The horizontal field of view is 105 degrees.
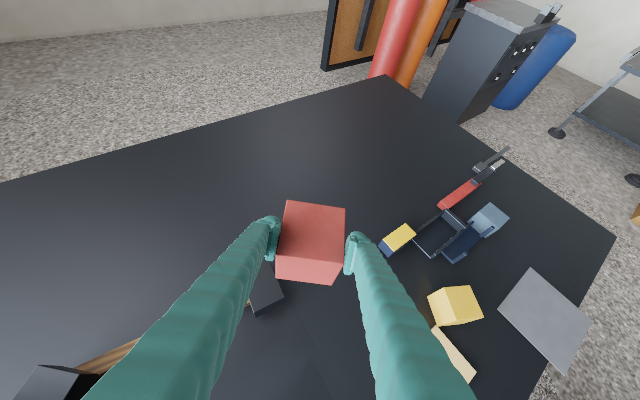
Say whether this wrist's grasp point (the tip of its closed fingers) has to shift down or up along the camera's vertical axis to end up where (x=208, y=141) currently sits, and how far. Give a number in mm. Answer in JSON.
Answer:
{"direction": "up", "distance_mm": 281}

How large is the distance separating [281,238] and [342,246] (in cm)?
7.4

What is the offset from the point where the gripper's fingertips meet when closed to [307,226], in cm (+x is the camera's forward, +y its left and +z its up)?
(0.7, 0.6, 2.0)

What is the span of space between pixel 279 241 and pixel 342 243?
7.6 cm

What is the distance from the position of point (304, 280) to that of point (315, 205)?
0.105 meters

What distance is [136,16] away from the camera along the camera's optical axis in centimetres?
300.0

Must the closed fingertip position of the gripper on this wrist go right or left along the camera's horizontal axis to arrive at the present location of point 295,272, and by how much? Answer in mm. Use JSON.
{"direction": "left", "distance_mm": 22}

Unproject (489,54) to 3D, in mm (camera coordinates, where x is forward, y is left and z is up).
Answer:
(2191, -1512, 1298)

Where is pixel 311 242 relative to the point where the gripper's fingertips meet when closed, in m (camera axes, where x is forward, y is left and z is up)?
(-0.005, 0.001, 0.003)

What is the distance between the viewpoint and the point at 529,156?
2647 millimetres

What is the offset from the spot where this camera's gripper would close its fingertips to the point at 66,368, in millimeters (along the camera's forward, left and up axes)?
(176, 480, -272)

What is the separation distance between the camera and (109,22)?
2899 mm

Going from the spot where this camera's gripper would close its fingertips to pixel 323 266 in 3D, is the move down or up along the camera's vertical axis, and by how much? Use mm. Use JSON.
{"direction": "down", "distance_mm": 26}

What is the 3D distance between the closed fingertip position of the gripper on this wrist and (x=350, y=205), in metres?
0.584

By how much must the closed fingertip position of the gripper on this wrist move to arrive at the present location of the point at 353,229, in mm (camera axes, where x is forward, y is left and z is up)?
(514, -120, -44)

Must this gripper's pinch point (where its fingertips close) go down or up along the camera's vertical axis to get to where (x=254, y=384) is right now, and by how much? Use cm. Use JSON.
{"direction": "down", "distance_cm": 35.5}

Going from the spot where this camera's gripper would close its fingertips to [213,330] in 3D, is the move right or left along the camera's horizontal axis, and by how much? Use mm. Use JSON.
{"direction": "left", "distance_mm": 27}

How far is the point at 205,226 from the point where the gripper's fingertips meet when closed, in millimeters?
563

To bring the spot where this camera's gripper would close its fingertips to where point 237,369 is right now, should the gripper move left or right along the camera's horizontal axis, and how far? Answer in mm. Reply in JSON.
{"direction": "left", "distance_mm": 177}

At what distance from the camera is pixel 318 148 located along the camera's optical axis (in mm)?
1018
